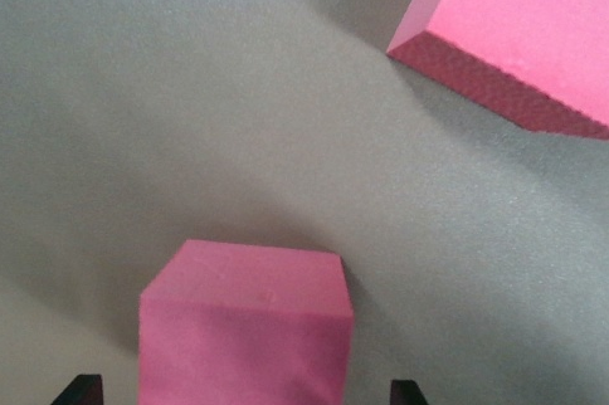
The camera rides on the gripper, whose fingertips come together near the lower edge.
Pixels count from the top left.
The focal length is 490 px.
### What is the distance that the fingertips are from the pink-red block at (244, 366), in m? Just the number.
0.04

